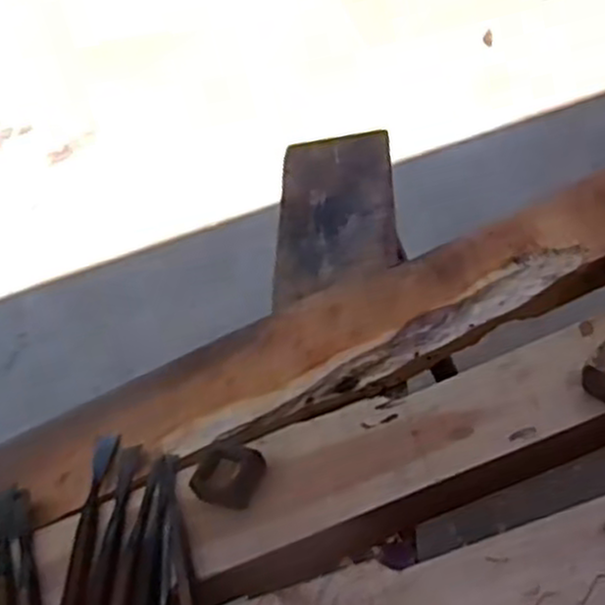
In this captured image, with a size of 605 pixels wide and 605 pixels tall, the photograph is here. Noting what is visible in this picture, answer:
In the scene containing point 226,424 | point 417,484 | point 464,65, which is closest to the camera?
point 417,484

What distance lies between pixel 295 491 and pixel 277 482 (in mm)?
19

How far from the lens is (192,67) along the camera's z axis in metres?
2.65

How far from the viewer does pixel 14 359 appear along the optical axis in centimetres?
183.5

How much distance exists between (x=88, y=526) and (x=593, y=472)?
36.52 inches

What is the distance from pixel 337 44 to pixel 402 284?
1.93m

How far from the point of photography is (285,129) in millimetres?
2369

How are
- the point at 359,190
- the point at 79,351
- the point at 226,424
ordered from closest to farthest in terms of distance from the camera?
the point at 226,424, the point at 359,190, the point at 79,351

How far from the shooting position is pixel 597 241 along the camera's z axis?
2.545 feet

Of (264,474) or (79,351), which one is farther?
(79,351)

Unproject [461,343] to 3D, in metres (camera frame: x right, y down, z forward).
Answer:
(0.164, 0.042, 0.778)

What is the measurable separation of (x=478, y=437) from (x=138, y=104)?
2.11 meters

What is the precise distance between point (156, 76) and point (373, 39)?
695 mm

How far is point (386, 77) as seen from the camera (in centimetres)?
233.3

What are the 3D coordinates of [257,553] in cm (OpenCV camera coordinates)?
(-3.5, 21.0, 65.3)

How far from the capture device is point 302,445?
0.70 m

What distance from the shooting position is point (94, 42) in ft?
9.15

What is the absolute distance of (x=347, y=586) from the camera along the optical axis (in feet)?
2.02

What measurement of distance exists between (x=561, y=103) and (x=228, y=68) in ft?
3.62

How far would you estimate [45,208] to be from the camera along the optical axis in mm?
2265

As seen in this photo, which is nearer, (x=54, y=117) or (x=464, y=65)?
(x=464, y=65)

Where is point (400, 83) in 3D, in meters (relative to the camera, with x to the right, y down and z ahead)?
(0.296, -0.640, 2.282)
